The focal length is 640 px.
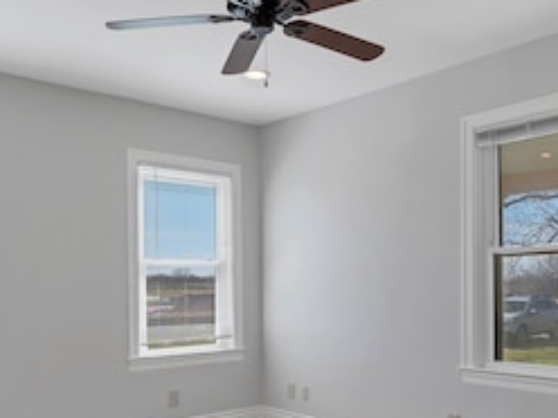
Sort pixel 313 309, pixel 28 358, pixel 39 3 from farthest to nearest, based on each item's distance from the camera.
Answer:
pixel 313 309
pixel 28 358
pixel 39 3

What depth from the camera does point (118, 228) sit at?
16.0 ft

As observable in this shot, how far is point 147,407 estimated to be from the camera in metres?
4.85

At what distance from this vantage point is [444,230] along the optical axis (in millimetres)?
4299

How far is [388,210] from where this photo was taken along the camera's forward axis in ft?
15.4

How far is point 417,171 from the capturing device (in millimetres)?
4520

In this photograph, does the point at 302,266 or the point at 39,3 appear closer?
the point at 39,3

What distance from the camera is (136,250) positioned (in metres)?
4.97

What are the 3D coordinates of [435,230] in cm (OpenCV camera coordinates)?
(106, 17, 435)

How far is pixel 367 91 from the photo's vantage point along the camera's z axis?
4903 mm

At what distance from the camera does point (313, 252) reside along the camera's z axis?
5.25 m

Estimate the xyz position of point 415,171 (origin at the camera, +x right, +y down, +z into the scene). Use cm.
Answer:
(95, -23, 454)

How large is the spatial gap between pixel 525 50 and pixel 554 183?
81cm

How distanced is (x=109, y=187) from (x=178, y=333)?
4.24ft

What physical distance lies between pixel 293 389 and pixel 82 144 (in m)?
2.56

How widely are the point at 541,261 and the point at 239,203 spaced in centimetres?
267

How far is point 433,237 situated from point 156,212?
7.21 ft

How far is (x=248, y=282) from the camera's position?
223 inches

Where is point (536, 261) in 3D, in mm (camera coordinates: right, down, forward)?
(1584, 342, 3900)

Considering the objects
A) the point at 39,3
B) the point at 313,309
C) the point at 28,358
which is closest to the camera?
the point at 39,3

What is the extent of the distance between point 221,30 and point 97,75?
1187 mm

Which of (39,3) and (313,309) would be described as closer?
(39,3)

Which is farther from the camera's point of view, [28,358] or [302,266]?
[302,266]
